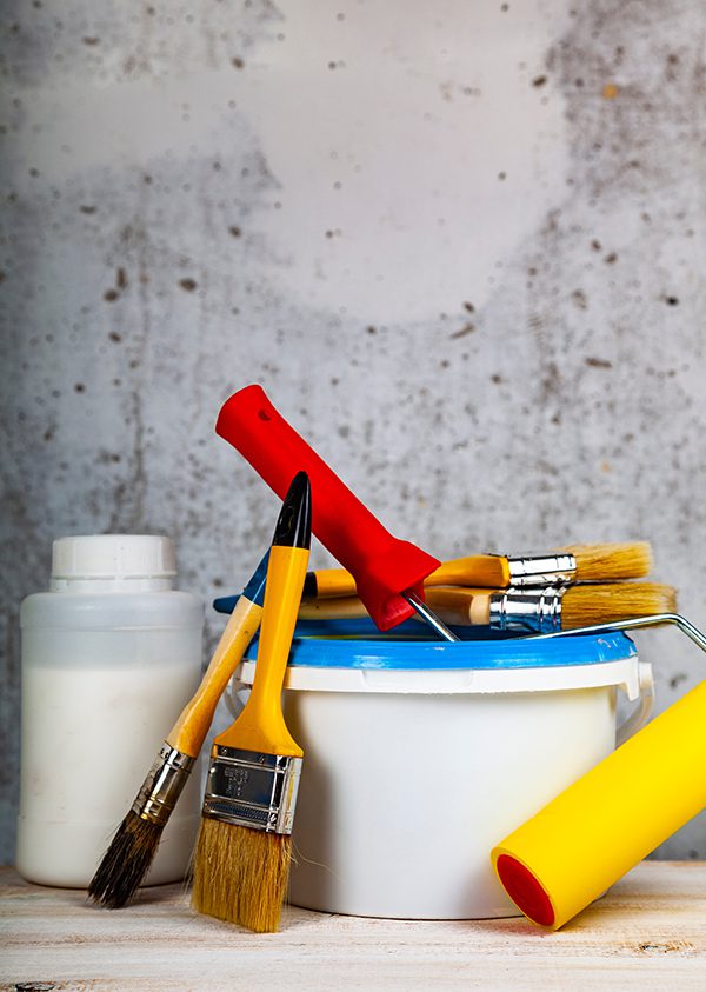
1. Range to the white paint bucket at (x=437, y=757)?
Approx. 83.8 cm
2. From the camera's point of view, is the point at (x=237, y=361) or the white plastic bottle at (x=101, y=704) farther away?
The point at (x=237, y=361)
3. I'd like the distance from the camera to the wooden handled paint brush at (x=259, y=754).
Approx. 82.6 cm
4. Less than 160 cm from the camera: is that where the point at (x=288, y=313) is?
Yes
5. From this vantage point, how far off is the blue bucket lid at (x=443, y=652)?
Approx. 83.1 cm
